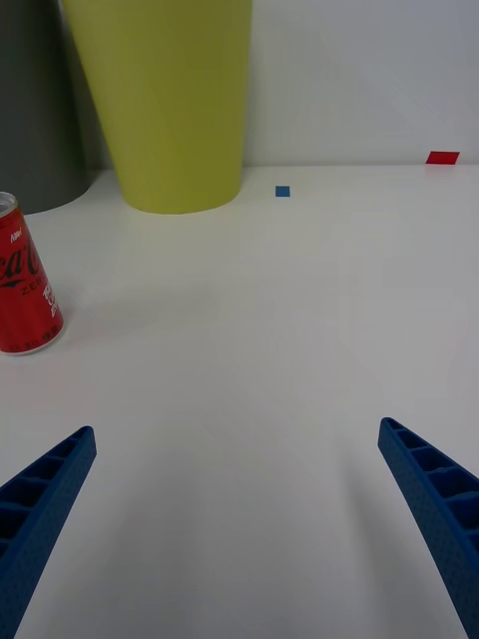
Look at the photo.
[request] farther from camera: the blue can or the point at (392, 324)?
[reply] No blue can in view
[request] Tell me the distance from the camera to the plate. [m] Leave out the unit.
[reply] No plate in view
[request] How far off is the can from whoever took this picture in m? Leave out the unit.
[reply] 0.254
